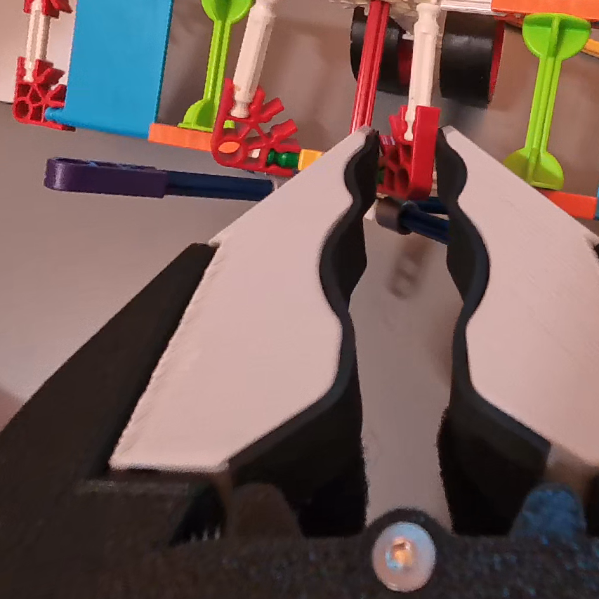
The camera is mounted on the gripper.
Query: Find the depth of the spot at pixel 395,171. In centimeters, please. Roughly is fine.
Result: It's about 14 cm away.
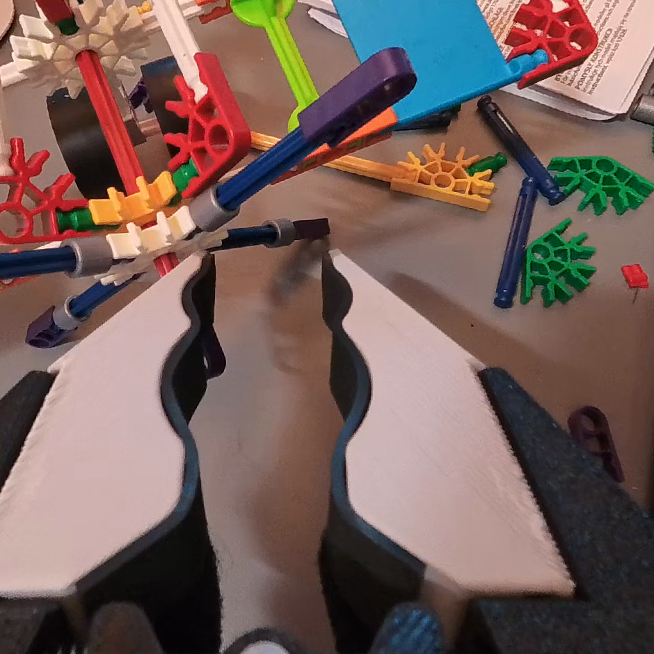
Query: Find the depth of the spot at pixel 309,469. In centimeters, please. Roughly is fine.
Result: It's about 18 cm away.
